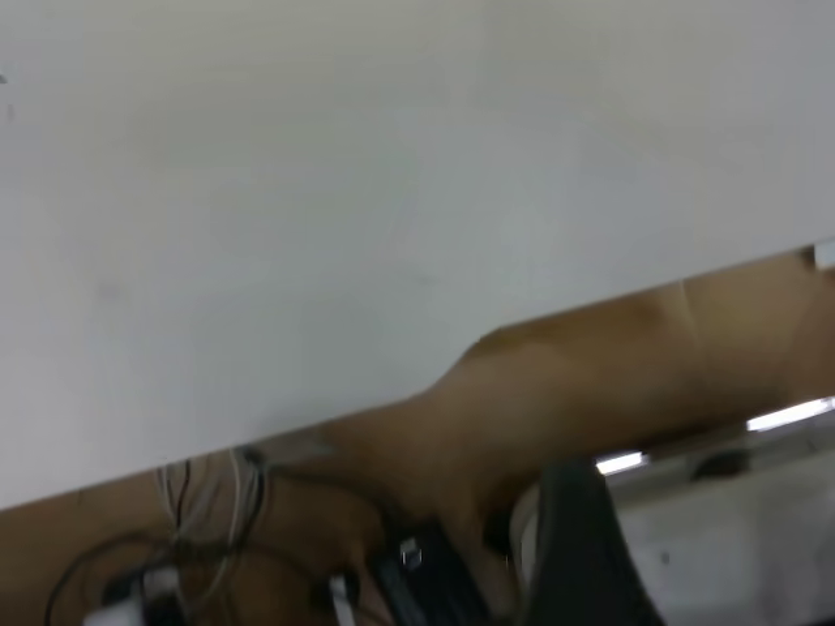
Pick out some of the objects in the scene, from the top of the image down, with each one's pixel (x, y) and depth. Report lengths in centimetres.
- white cable: [252, 483]; 90.5 cm
- white cable: [202, 504]; 90.5 cm
- black cable: [257, 506]; 90.9 cm

